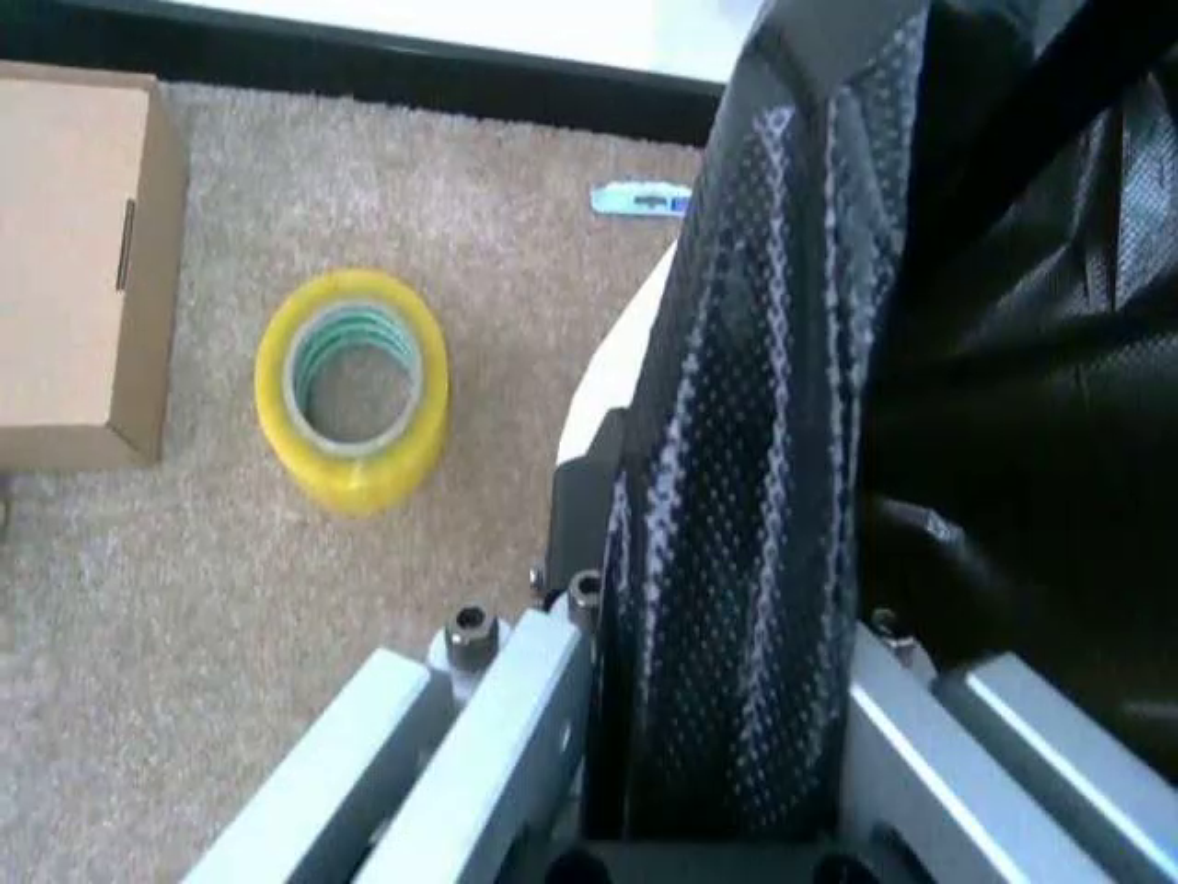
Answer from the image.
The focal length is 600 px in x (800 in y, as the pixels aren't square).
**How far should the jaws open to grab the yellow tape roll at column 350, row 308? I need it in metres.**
0.120 m

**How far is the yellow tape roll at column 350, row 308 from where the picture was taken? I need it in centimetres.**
Its depth is about 40.5 cm.

